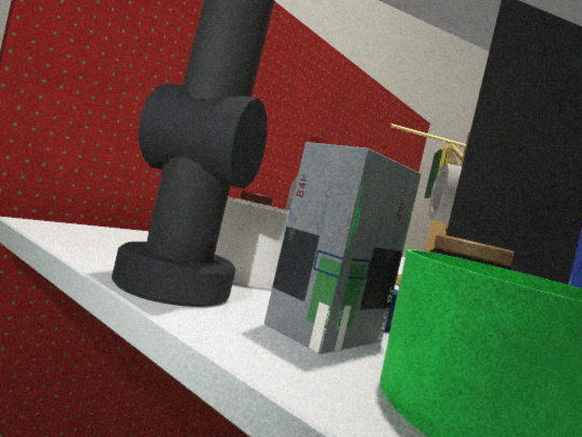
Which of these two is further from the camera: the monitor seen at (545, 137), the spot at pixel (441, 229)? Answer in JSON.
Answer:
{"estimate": "spot at pixel (441, 229)"}
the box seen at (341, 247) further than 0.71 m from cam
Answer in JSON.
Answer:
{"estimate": false}
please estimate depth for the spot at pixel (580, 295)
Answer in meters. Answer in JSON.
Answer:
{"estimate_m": 0.33}
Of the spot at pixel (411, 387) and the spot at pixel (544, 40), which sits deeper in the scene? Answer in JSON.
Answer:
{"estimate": "spot at pixel (544, 40)"}
